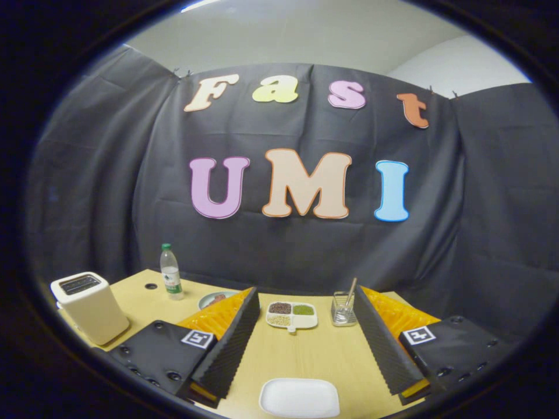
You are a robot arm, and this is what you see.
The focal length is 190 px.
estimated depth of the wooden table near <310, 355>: 13.2 inches
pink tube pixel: not found
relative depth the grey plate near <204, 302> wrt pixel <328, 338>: 5.7 inches
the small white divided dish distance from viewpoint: 20.4 inches
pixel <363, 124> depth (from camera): 29.2 inches
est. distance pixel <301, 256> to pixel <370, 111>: 33.8 inches
